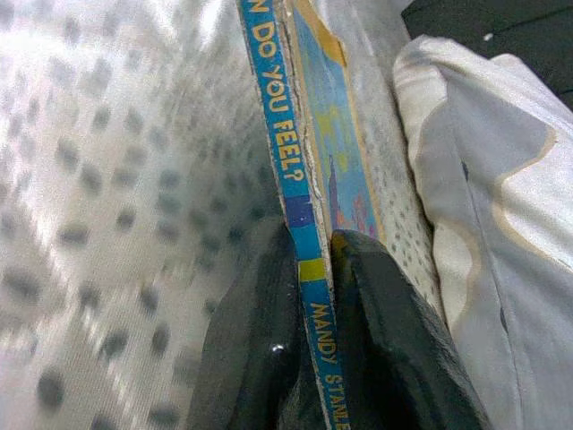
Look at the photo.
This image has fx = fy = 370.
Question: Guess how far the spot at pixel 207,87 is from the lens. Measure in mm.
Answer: 172

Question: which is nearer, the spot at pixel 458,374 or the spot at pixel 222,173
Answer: spot at pixel 458,374

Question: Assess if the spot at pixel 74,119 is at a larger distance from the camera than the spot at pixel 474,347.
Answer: No

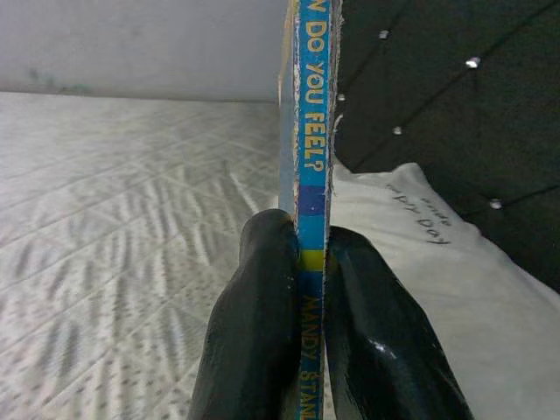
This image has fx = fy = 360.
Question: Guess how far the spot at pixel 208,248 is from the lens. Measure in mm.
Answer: 655

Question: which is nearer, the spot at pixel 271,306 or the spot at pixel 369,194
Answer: spot at pixel 271,306

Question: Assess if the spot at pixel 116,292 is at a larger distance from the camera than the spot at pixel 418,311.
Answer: Yes

